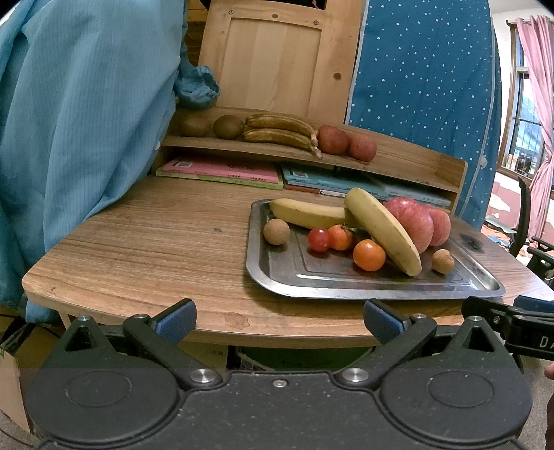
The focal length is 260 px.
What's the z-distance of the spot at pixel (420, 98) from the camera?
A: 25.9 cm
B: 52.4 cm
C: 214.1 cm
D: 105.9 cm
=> B
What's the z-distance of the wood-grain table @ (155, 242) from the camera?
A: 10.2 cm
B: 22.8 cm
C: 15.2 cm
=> B
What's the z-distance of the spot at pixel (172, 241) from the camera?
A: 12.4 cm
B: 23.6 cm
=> B
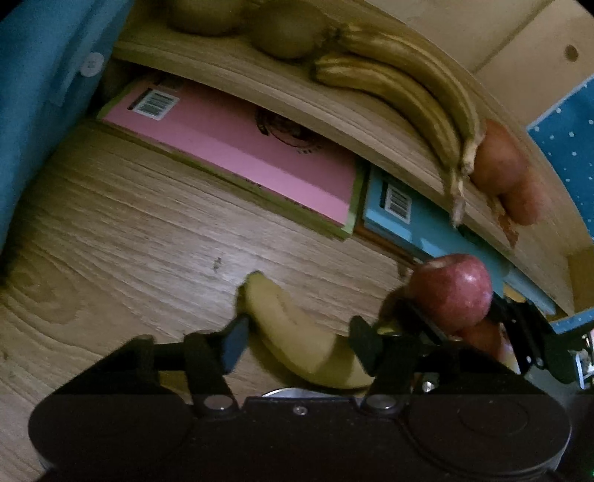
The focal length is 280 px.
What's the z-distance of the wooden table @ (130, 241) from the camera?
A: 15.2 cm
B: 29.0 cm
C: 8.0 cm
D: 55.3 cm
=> A
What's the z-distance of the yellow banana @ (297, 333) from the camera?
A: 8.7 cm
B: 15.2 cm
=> B
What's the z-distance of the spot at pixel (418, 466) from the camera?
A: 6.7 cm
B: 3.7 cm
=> B
